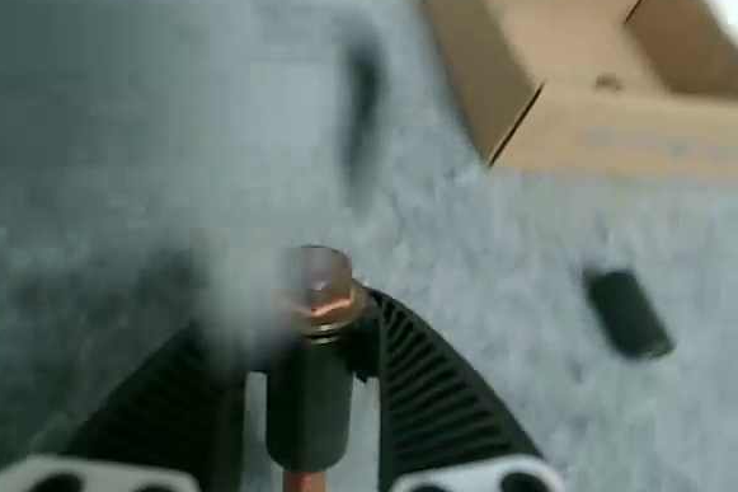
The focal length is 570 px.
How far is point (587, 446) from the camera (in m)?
0.192
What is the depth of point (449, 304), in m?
0.215
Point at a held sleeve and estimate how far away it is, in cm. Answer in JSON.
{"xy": [308, 389], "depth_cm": 11.1}
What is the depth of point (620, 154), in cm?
27.7
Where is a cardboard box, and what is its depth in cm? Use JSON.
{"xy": [611, 143], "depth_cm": 26.9}
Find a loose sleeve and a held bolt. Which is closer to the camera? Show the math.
Loose sleeve: at (629, 313), depth ≈ 21.6 cm
Held bolt: at (311, 289), depth ≈ 10.9 cm
Compare the depths: 10.9 < 21.6
Closer to the camera: held bolt
